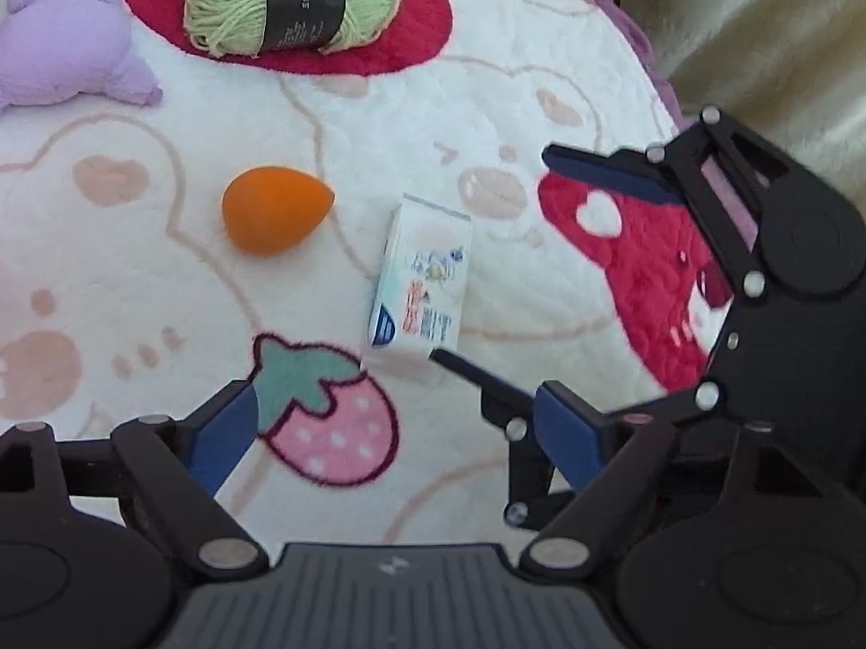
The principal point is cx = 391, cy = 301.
Operator: What is the camera-relative position of the green yarn ball, in m, with the axes x right, y down, z forward?
Robot: (-0.083, -0.128, 0.253)
Operator: Report the vector from the camera to the small purple plush as three numbers in m, with axes x right, y down, z forward.
Robot: (-0.156, -0.105, 0.223)
Operator: The camera defines the axes x right, y down, z forward. What's the position of the orange egg-shaped sponge relative to it in m?
Robot: (-0.052, -0.022, 0.238)
